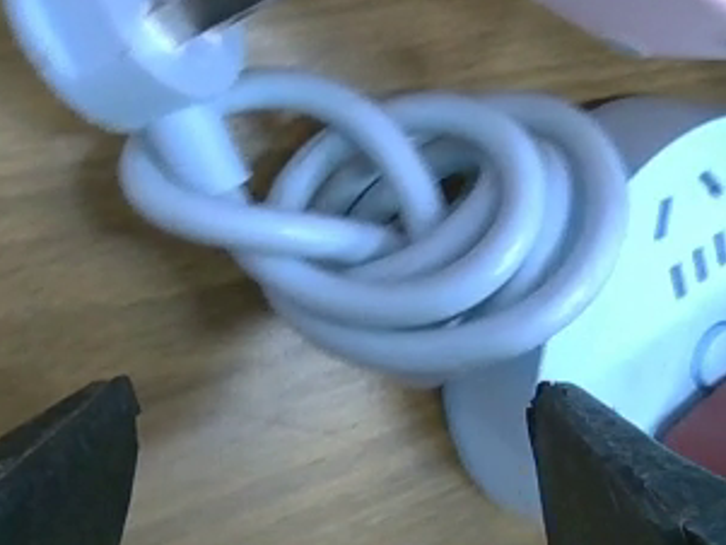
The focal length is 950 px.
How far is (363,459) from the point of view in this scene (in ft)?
0.652

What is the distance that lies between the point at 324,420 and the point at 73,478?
0.263 ft

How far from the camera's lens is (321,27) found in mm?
178

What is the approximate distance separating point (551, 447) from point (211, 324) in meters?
0.072

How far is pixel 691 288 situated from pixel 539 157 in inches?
2.10

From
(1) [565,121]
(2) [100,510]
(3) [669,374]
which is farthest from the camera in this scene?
(3) [669,374]

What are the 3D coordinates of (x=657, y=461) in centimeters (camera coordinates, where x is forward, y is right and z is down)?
(10.6, 3.3, 2.1)

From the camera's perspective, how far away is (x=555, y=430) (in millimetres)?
135

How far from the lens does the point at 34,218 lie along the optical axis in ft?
0.531

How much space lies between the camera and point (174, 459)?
0.592 ft

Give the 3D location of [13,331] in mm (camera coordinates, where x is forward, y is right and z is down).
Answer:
(163, -61, 10)

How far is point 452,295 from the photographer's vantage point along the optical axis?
143mm

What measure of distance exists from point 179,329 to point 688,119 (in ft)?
0.341

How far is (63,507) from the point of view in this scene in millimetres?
115

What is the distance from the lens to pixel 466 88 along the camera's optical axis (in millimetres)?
194

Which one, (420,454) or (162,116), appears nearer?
(162,116)

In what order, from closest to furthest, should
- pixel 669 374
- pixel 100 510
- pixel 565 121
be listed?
pixel 100 510 < pixel 565 121 < pixel 669 374

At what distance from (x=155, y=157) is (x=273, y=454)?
0.070 metres

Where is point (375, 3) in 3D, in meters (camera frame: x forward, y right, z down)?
(0.182, 0.002, -0.051)

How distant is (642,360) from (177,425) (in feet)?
0.295

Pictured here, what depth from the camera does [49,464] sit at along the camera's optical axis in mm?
111

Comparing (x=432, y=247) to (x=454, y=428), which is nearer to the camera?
(x=432, y=247)

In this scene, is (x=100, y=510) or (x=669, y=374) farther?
(x=669, y=374)
